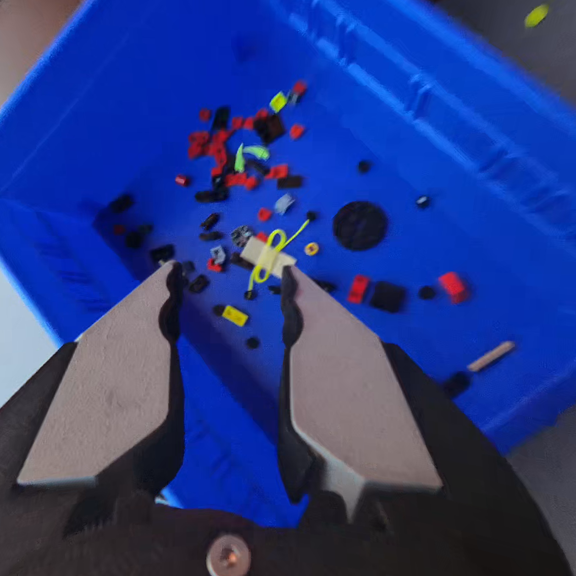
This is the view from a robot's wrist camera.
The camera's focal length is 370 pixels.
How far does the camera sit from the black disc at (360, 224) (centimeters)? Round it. 25
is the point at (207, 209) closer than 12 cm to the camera no
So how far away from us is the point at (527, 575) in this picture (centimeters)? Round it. 6
